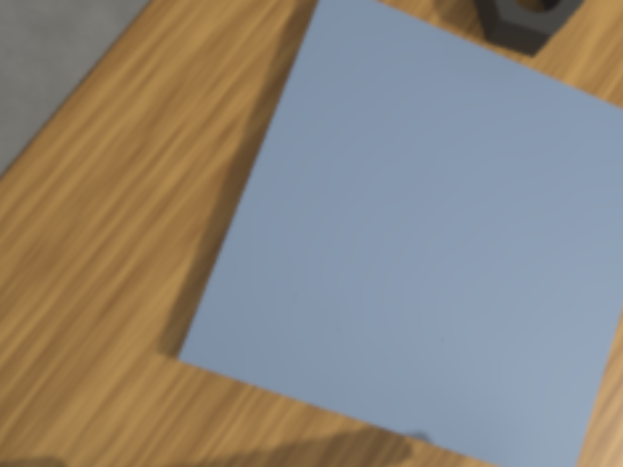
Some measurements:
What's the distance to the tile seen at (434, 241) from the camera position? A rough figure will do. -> 16 cm.
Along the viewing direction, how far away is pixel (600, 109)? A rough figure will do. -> 17 cm.
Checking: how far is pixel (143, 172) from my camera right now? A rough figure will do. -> 17 cm.
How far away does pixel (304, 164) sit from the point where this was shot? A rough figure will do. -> 16 cm.
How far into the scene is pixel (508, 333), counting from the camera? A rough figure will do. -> 16 cm.
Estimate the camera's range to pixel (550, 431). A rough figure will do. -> 15 cm.
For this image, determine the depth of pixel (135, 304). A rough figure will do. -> 16 cm.
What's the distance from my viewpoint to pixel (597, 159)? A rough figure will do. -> 17 cm.
